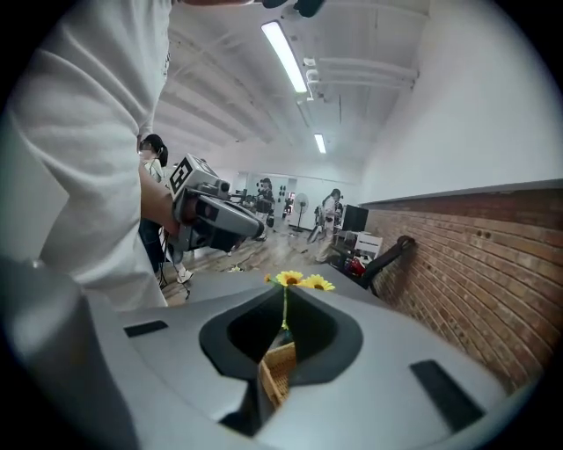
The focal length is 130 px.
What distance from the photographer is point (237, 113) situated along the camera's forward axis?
3.256 metres

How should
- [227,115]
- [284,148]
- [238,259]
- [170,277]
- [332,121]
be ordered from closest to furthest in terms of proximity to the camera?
[170,277] → [238,259] → [332,121] → [227,115] → [284,148]

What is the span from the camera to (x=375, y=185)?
2442mm

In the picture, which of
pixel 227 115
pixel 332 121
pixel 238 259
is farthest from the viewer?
pixel 227 115

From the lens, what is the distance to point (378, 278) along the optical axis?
160.4cm

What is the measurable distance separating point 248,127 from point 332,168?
328.9 cm

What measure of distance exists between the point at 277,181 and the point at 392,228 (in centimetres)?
432.8

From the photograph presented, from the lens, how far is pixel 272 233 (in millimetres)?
4113

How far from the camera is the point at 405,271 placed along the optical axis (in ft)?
3.398

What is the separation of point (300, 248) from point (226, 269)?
1861 millimetres

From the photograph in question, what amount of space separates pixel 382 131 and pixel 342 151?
1963 millimetres

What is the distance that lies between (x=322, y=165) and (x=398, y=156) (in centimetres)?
344.9

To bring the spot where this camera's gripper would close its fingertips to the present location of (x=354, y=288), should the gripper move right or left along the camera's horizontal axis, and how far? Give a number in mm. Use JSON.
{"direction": "right", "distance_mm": 378}

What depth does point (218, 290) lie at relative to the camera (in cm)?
46.6

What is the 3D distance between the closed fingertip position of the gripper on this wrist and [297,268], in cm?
70.4

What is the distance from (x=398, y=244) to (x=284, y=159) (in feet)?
15.884

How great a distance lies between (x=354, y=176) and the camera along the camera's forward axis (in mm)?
4210

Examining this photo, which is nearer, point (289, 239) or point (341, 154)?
point (289, 239)

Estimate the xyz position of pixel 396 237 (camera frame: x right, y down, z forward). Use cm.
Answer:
(144.3, 21.3, 141.5)

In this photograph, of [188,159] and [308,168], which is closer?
[188,159]

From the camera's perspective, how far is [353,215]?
2.264 meters

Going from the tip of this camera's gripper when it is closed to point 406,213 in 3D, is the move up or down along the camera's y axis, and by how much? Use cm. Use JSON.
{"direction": "up", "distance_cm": 15.1}

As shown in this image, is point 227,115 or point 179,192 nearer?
point 179,192

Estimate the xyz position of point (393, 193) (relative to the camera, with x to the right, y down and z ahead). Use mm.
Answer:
(1476, -374, 1485)

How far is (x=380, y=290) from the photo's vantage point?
4.675 ft

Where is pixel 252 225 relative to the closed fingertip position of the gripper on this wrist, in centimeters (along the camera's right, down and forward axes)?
(-3.7, -4.7, 7.3)

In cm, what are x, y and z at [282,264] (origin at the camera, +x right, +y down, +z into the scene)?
(-3.2, 76.9, 226.6)
